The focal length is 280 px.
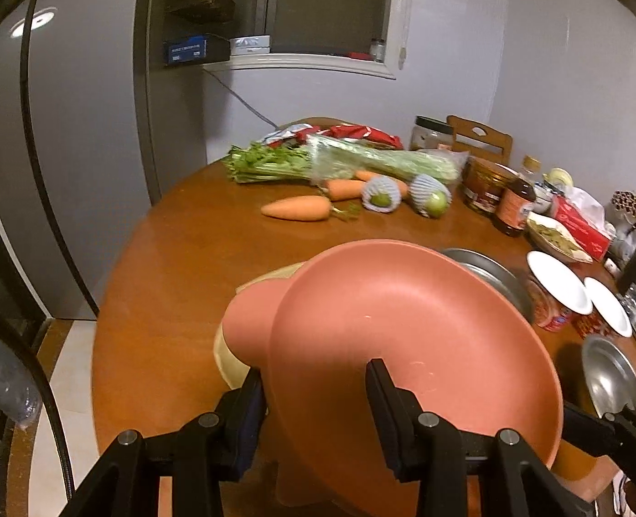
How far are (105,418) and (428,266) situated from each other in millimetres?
250

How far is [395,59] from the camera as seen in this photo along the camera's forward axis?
1.100 m

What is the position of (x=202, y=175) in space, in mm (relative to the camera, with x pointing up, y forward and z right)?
(167, 497, -223)

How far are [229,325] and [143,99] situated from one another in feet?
2.691

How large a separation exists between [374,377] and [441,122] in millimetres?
628

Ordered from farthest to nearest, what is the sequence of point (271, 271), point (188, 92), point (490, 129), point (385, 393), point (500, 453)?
point (490, 129) > point (188, 92) > point (271, 271) > point (385, 393) > point (500, 453)

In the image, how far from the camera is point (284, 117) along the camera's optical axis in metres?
1.266

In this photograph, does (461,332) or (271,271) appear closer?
(461,332)

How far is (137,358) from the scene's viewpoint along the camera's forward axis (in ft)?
0.605

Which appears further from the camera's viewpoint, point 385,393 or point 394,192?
point 394,192

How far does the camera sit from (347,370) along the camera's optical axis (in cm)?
12.1

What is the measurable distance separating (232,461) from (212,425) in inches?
0.55

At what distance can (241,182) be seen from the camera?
0.454 metres

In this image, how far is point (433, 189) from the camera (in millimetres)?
395

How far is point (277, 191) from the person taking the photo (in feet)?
1.448

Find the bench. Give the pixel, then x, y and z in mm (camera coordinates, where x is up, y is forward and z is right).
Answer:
(178,258), at (3, 289, -158)

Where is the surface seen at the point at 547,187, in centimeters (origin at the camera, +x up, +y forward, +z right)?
(27.1, 68.2, 76.2)

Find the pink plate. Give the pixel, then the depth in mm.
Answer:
(396, 340), 138 mm

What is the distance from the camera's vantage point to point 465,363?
0.428 ft
